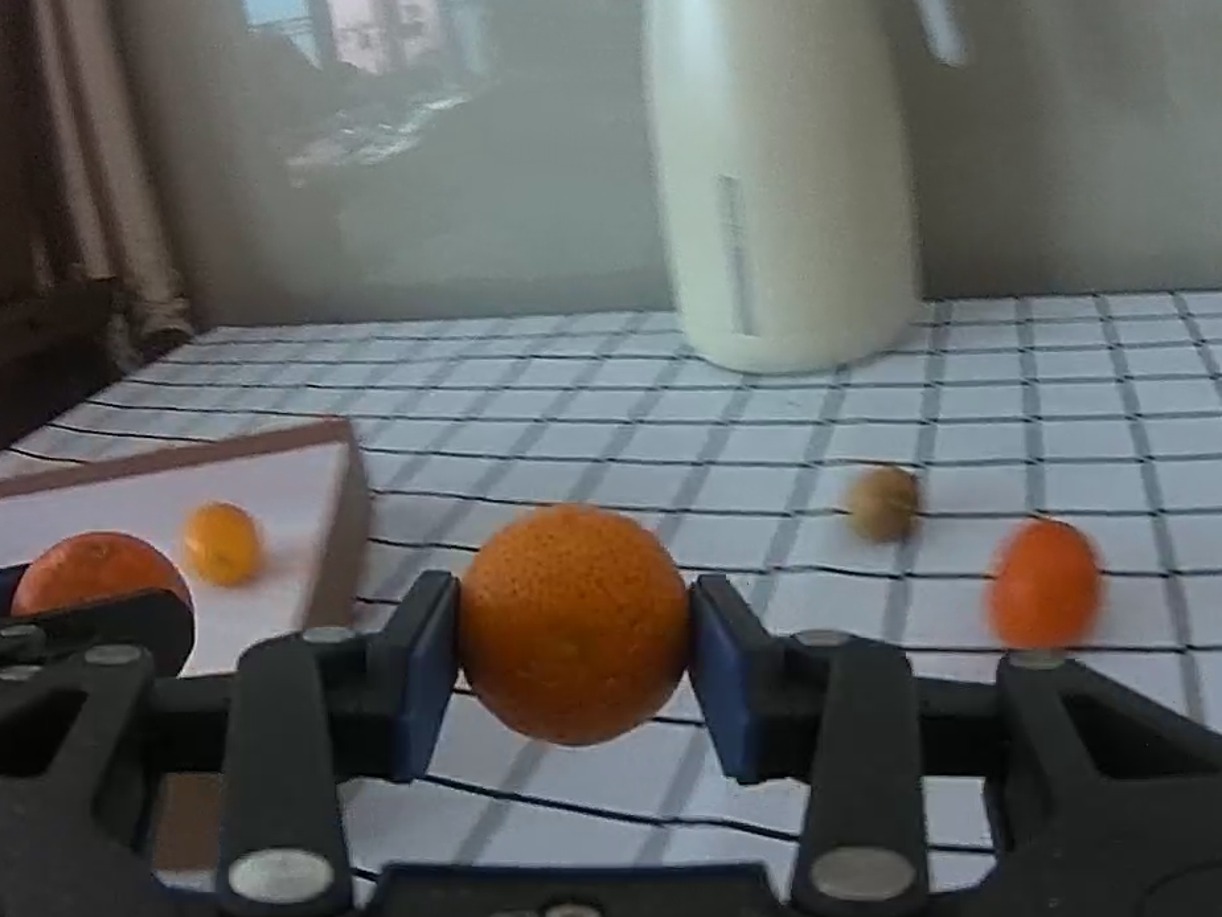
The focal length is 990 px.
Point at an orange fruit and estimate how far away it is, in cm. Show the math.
Pixel: (573, 606)
Edge pixels: (573, 506), (573, 745)
Size in pixels = 745 - 506 = 239 px
Real size ~ 3.3 cm
Depth = focal length * real size / size in pixels = 990 * 3.3 / 239 = 13.7 cm
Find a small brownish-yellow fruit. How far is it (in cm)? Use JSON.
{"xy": [881, 499], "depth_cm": 33.0}
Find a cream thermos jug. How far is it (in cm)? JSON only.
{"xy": [786, 200], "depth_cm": 45.6}
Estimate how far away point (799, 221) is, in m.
0.459
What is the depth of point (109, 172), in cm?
75.6
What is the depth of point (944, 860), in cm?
20.0
